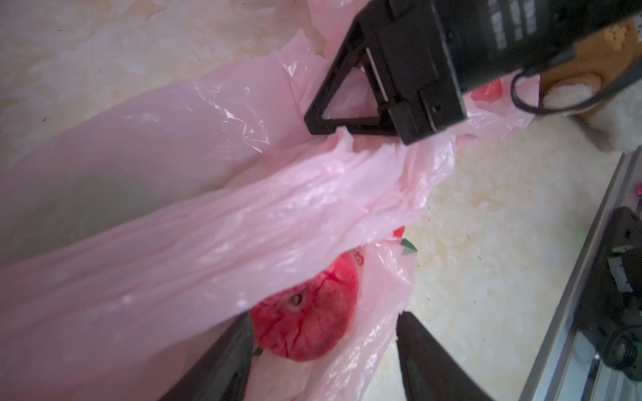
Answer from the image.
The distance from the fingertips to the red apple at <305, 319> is 3 cm.
